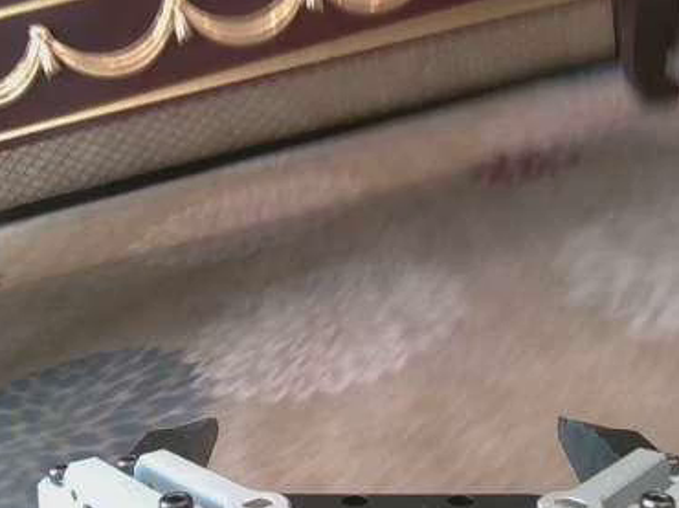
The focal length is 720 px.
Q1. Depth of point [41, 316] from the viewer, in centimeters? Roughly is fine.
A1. Depth: 111 cm.

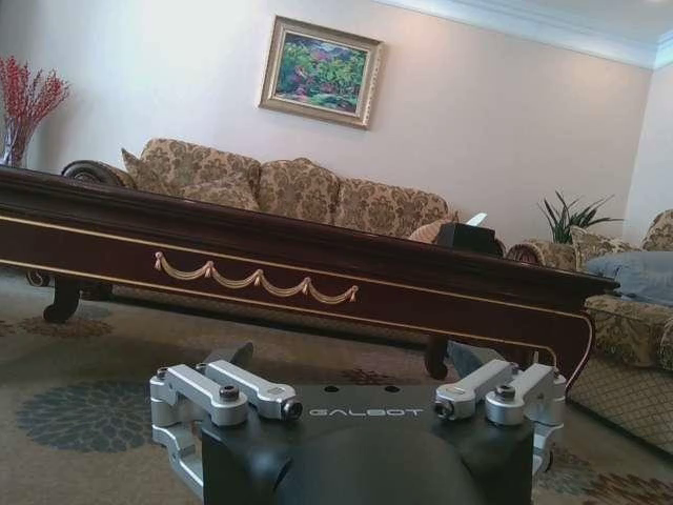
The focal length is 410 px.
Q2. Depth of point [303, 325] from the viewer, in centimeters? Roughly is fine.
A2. Depth: 211 cm.

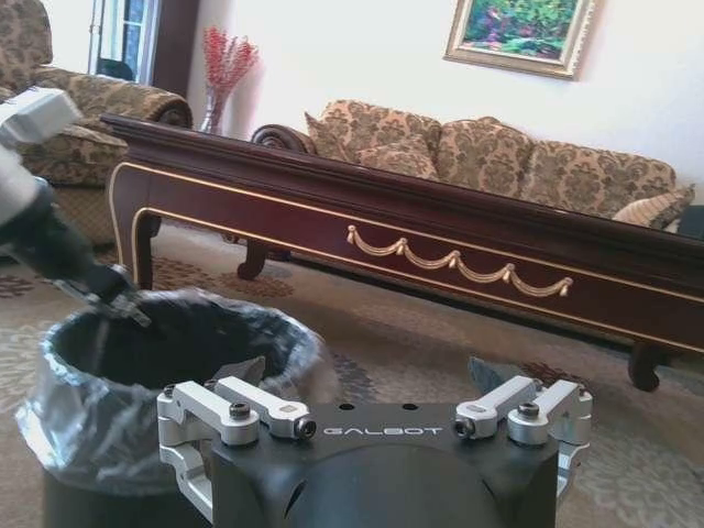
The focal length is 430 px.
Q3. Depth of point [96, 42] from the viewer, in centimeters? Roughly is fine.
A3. Depth: 287 cm.

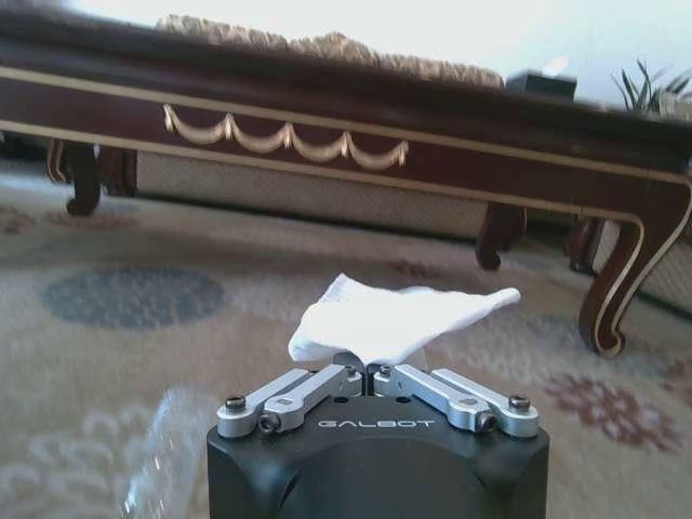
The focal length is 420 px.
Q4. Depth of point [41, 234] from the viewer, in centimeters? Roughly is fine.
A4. Depth: 122 cm.

